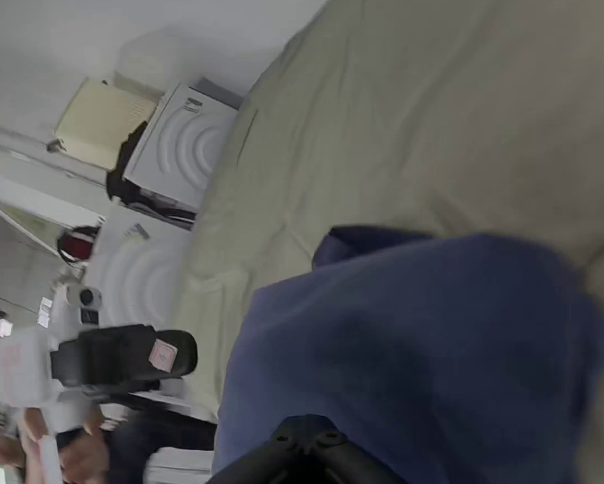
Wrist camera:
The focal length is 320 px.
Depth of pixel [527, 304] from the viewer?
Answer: Roughly 97 mm.
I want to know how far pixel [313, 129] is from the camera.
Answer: Roughly 367 mm.
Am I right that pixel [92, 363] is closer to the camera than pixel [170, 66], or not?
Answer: Yes.
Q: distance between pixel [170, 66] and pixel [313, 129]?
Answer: Roughly 1465 mm.
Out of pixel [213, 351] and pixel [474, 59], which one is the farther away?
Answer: Pixel [213, 351].
